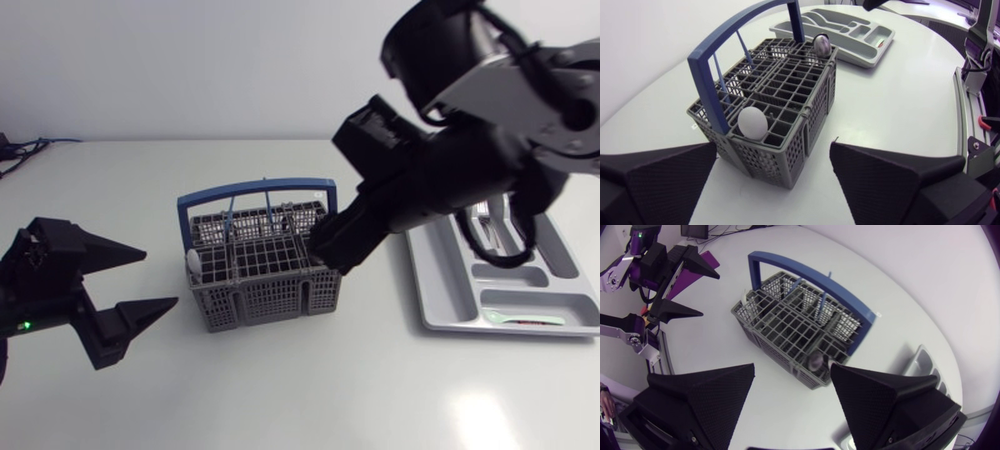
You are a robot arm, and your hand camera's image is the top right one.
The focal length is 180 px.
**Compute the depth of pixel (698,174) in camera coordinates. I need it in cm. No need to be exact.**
8 cm

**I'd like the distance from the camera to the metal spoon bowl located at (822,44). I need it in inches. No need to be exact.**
10 in

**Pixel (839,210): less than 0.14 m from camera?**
no

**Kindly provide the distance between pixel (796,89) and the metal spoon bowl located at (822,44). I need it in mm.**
92 mm

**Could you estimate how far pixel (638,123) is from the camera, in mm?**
362 mm

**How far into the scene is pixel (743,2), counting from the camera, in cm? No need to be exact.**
72 cm

